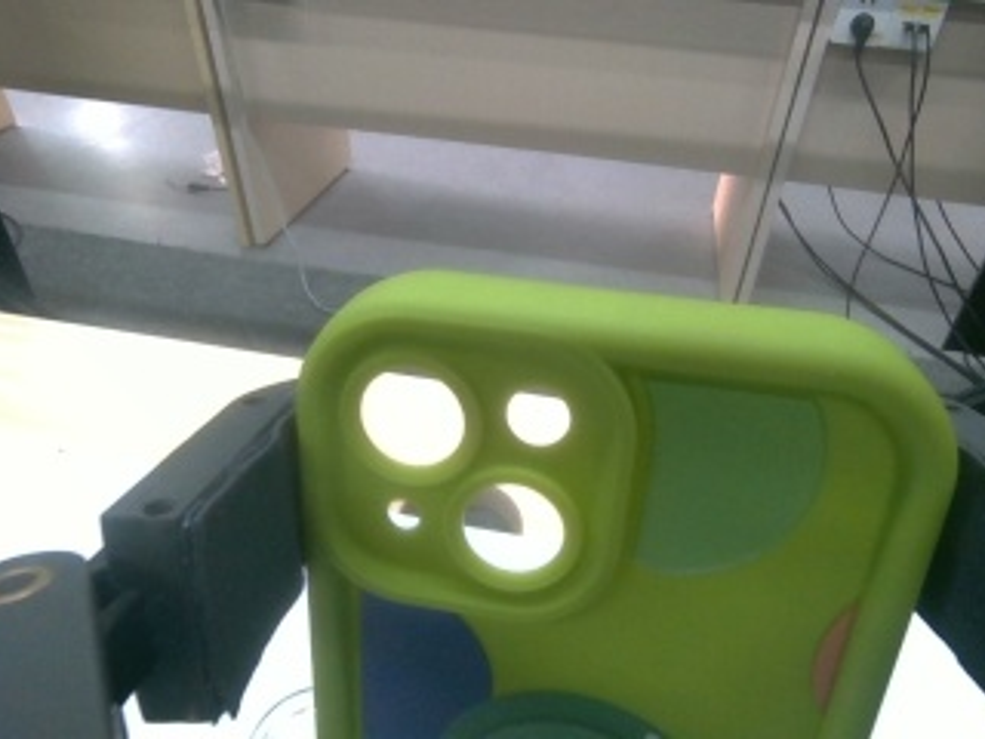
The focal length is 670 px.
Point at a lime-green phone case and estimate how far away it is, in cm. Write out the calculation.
Location: (629, 478)
Opposite edges: (306, 506), (946, 506)
Apparent span = 946 - 306 = 640 px
Real span: about 6.9 cm
Distance from the camera = focal length * real span / apparent span = 670 * 6.9 / 640 = 7.2 cm
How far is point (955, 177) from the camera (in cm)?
126.7
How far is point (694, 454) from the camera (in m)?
0.068
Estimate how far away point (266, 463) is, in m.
0.074
